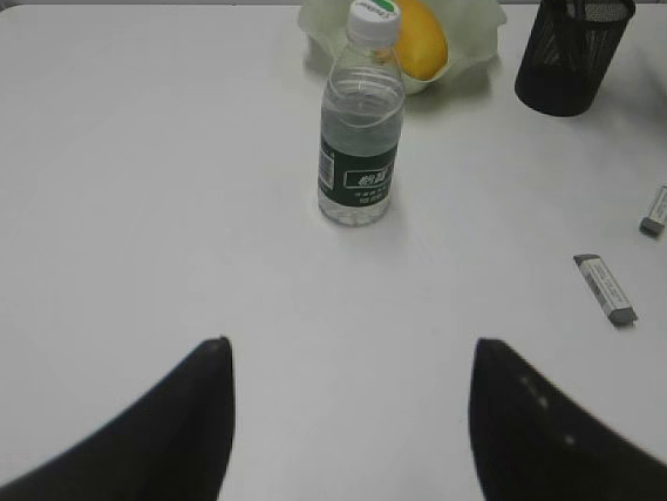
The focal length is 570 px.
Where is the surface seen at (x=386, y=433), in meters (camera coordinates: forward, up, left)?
(0.357, -0.111, -0.032)

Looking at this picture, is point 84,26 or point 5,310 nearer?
point 5,310

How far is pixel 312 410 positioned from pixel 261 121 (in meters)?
0.283

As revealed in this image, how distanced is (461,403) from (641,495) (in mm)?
315

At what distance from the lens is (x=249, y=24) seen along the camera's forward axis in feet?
2.088

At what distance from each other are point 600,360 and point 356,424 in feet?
0.567

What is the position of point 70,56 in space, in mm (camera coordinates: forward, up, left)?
(581, 195, 265)

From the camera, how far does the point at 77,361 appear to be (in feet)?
1.235

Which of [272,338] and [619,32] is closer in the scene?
[272,338]

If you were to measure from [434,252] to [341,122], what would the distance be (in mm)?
129

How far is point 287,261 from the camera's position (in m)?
0.434

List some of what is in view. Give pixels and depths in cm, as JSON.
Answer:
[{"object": "plate", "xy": [480, 18], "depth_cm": 59.0}, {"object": "mango", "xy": [420, 35], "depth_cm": 54.7}, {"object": "pen holder", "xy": [571, 40], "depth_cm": 50.3}, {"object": "bottle", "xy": [362, 140], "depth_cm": 39.1}]

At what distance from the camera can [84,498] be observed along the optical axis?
0.068 meters

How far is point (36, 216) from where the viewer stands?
449 millimetres

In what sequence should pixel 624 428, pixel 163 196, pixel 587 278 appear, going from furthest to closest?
pixel 163 196 → pixel 587 278 → pixel 624 428

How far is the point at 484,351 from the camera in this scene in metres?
0.110

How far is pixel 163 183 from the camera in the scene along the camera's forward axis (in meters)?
0.478

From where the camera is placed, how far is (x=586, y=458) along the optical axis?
7.6 cm
